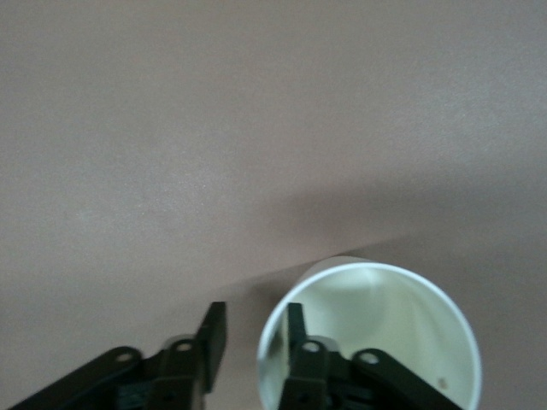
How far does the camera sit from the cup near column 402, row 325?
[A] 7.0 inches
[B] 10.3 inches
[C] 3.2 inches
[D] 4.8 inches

A

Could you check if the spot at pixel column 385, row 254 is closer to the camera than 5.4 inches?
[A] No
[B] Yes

A

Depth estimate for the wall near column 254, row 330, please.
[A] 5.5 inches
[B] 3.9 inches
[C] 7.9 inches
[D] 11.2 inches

C

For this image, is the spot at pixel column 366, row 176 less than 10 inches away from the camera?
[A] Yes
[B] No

A

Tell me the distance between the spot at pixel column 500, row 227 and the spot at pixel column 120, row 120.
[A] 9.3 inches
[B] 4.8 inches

A

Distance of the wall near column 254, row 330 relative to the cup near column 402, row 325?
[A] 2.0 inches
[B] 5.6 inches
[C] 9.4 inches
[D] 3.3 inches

D

